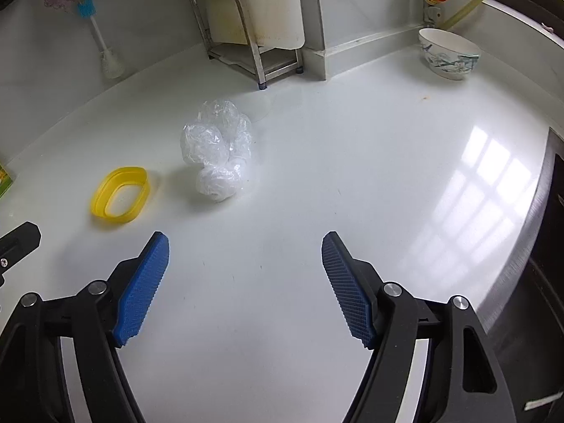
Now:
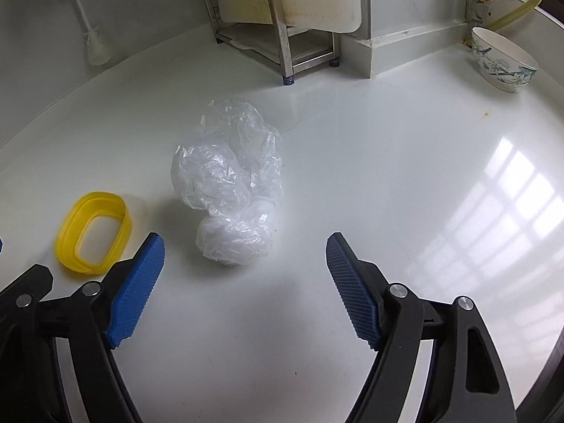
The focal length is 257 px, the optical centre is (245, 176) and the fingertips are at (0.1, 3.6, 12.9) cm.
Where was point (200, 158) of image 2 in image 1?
[197, 131]
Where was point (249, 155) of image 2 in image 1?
[229, 133]
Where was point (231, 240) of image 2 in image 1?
[216, 177]
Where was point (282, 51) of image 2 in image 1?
[255, 64]
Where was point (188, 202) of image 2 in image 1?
[191, 158]
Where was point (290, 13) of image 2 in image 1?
[259, 37]
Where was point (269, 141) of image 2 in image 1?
[241, 123]
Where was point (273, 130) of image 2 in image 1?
[244, 117]
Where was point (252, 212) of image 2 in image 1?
[230, 164]
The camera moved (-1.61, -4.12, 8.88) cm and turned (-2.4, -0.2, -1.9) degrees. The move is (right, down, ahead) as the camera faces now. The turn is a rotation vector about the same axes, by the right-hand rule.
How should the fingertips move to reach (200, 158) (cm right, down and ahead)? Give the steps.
Match in image 1: (197, 131)
Lens distortion: small
Corrected for the turn = (197, 131) rotated by (2.4, 0.2, 1.9) degrees = (199, 118)
Shift in y = 118 - 158 = -40 px
Pixels from centre = 118 - 176 = -58 px
Depth = (focal length × move down - pixels from centre × move ahead) / shift = (257 × (-4.12) - (-58) × 8.88) / (-40) = (-1058.84 - (-515.04)) / (-40) = -543.8 / (-40) = 13.6 cm
Right of the camera = (x - centre x) × depth / focal length = (200 - 245) × 13.6 / 257 = -2.4 cm
Down from the camera = (y - centre y) × depth / focal length = (158 - 176) × 13.6 / 257 = -1.0 cm
Offset = (right, down, depth) - fingertips = (-2.4, -1.0, 13.6) - (0.1, 3.6, 12.9) = (-2.5, -4.6, 0.7) cm
Between the fingers? no
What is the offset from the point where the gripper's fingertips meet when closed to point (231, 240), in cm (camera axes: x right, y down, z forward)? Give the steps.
Match in image 1: (216, 177)
Lens distortion: small
Corrected for the turn = (216, 177) rotated by (2.4, 0.2, 1.9) degrees = (217, 165)
Shift in y = 165 - 240 = -75 px
Pixels from centre = 165 - 176 = -11 px
Depth = (focal length × move down - pixels from centre × move ahead) / shift = (257 × (-4.12) - (-11) × 8.88) / (-75) = (-1058.84 - (-97.68)) / (-75) = -961.16 / (-75) = 12.8 cm
Right of the camera = (x - centre x) × depth / focal length = (231 - 245) × 12.8 / 257 = -0.7 cm
Down from the camera = (y - centre y) × depth / focal length = (240 - 176) × 12.8 / 257 = 3.2 cm
Offset = (right, down, depth) - fingertips = (-0.7, 3.2, 12.8) - (0.1, 3.6, 12.9) = (-0.8, -0.4, -0.1) cm
Between the fingers? yes
